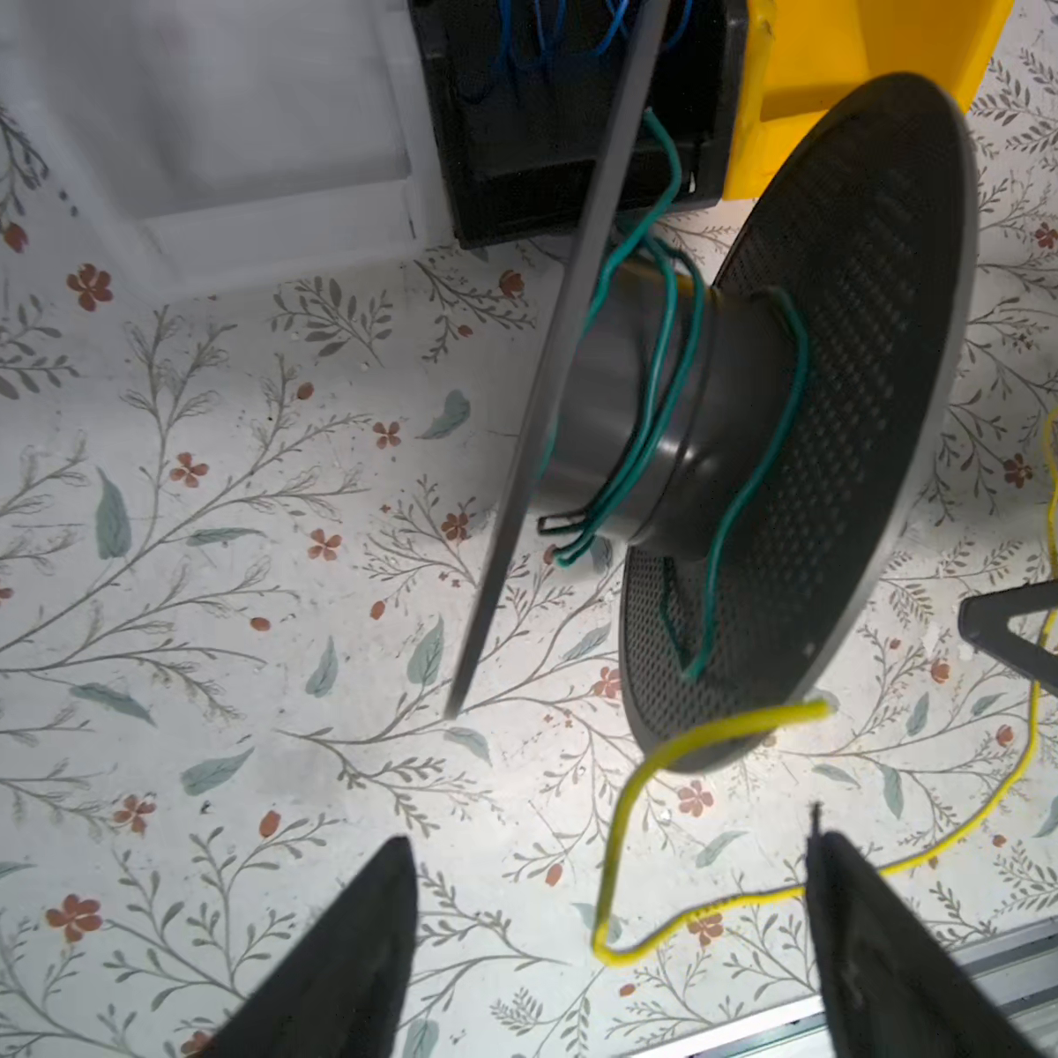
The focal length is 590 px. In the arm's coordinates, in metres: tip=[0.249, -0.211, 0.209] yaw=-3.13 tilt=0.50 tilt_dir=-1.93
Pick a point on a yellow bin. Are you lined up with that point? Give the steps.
Yellow bin: at (819, 46)
Where the gripper would land: (523, 643)
Gap right in the image ≈ 0.151 m
Gap up in the image ≈ 0.284 m
Image right, in the arm's axes = (cos(yaw), sin(yaw)) = (cos(-3.13), sin(-3.13)) = (-1.000, -0.012)
Image up, in the arm's axes = (-sin(yaw), cos(yaw)) = (0.012, -1.000)
Move = gap right × image right + gap up × image up = 0.151 × (-1.000, -0.012) + 0.284 × (0.012, -1.000) = (-0.148, -0.286) m
New position = tip + move = (0.249, -0.211) + (-0.148, -0.286) = (0.101, -0.497) m
Distance to move = √((-0.148)² + (-0.286)²) = 0.322 m
Lined up (within 0.02 m)? 0.322 ≥ 0.02, so no
